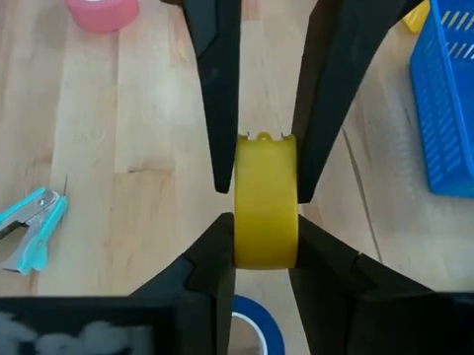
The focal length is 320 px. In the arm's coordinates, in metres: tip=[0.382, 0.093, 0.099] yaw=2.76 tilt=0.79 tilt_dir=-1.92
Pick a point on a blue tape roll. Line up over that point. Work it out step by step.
Blue tape roll: at (248, 311)
Spot straight below the gripper: (267, 230)
Gap right in the picture: about -0.007 m
Gap up in the picture: about -0.022 m
Picture right, in the arm's axes = (cos(yaw), sin(yaw)) = (cos(2.76), sin(2.76)) = (-0.928, 0.372)
Picture up, in the arm's axes = (-sin(yaw), cos(yaw)) = (-0.372, -0.928)
Move = gap right * picture right + gap up * picture up = -0.007 * (-0.928, 0.372) + (-0.022) * (-0.372, -0.928) = (0.015, 0.018) m
New position = tip + move = (0.382, 0.093) + (0.015, 0.018) = (0.397, 0.111) m
Length of the move = sqrt(0.015^2 + 0.018^2) = 0.023 m
Already lined up (within 0.02 m)? 0.023 >= 0.02, so no
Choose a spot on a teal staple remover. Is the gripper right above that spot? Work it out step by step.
Teal staple remover: at (35, 213)
Spot straight below the gripper: (267, 230)
Gap right in the picture: about -0.143 m
Gap up in the picture: about 0.035 m
Picture right, in the arm's axes = (cos(yaw), sin(yaw)) = (cos(2.76), sin(2.76)) = (-0.928, 0.372)
Picture up, in the arm's axes = (-sin(yaw), cos(yaw)) = (-0.372, -0.928)
Move = gap right * picture right + gap up * picture up = -0.143 * (-0.928, 0.372) + 0.035 * (-0.372, -0.928) = (0.120, -0.086) m
New position = tip + move = (0.382, 0.093) + (0.120, -0.086) = (0.502, 0.007) m
Length of the move = sqrt(0.120^2 + (-0.086)^2) = 0.148 m
Lined up (within 0.02 m)? 0.148 >= 0.02, so no
